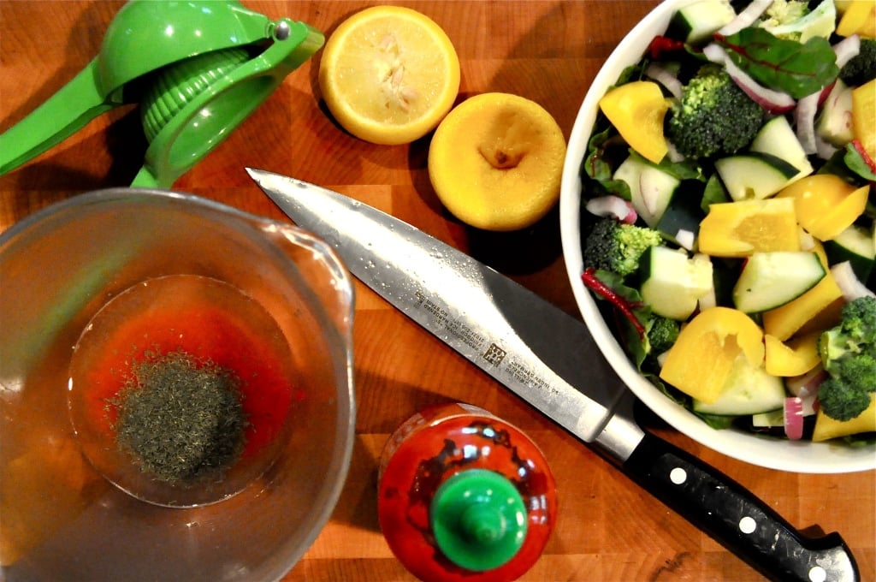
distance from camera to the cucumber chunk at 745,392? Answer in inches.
Around 15.2 in
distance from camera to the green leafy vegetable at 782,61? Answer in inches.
Around 14.6 in
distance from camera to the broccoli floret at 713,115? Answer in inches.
Around 14.9 in
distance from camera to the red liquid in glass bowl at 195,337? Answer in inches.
Around 16.4 in
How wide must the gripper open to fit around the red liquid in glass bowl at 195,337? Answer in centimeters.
Around 9.9 cm
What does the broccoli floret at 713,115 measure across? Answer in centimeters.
Around 3.6 cm
